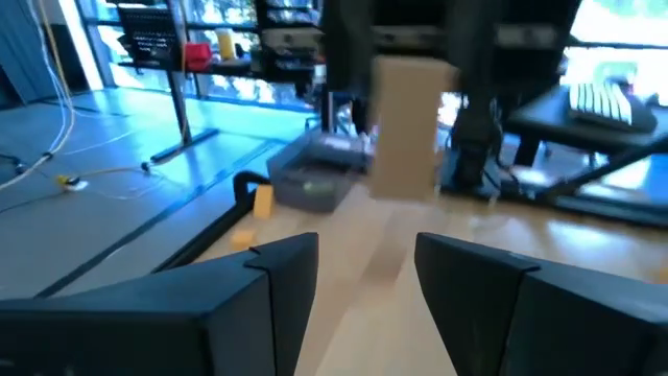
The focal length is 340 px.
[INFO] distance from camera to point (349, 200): 2.1 ft.
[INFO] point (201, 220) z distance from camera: 6.7 ft.
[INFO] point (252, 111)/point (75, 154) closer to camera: Point (75, 154).
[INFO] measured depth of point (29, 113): 11.9 ft.
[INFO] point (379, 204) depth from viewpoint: 2.1 ft.
